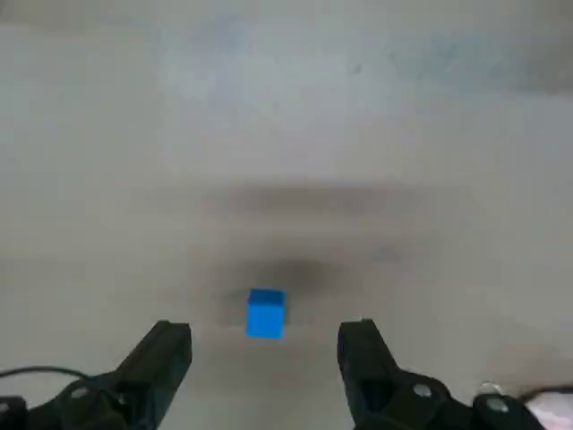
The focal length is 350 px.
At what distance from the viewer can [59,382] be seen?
0.396 meters

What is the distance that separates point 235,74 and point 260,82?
2.4cm

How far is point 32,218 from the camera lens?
0.350 metres

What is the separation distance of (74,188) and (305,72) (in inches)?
9.96

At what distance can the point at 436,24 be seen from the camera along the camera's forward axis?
1.005 ft

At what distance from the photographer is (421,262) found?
14.11 inches

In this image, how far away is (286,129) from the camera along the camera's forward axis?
1.077 ft

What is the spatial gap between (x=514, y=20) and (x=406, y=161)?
0.152m

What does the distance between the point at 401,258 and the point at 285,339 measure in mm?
154

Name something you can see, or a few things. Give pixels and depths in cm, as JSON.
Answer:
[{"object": "blue magnetic block", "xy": [265, 313], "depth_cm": 33.3}]

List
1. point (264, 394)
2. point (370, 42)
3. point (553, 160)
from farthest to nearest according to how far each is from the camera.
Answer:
point (264, 394) > point (553, 160) > point (370, 42)

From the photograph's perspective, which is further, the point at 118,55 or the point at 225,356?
the point at 225,356

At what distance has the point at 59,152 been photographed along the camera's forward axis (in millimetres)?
334

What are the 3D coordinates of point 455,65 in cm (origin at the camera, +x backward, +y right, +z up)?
(-31.4, 15.2, 14.0)

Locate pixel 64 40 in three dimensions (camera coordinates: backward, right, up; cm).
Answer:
(-31.1, -20.4, 16.1)

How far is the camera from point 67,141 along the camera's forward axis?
0.332 metres

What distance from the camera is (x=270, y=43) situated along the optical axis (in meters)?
0.311

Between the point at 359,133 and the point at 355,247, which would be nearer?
the point at 359,133
